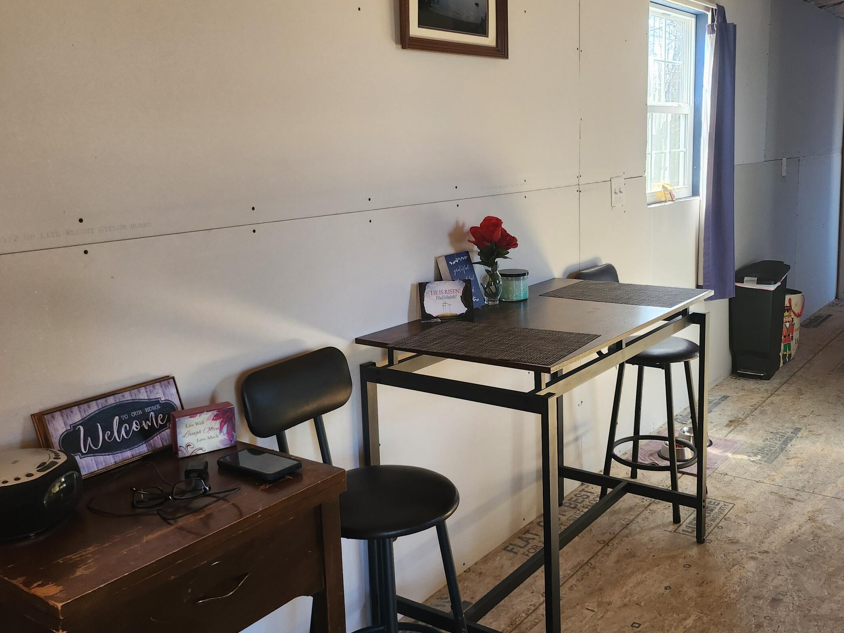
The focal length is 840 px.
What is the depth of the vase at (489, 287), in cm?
269.0
